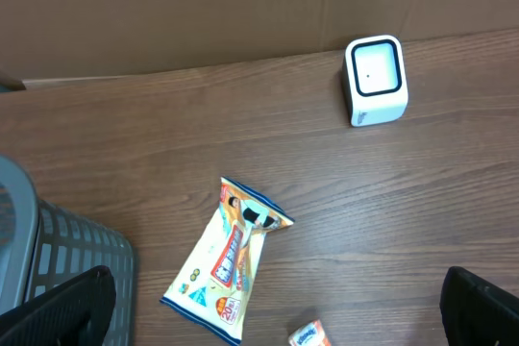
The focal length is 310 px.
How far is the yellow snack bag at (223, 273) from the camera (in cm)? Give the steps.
Actual size ≈ 21.0 cm
Edges: (199, 323), (263, 196)
Size in pixels = √((263 − 199)² + (323 − 196)²) = 142 px
Distance = focal length × actual size ÷ size in pixels = 310 × 21.0 ÷ 142 = 45.8 cm
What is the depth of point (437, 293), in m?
0.09
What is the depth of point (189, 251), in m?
0.52
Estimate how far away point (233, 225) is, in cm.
48.6
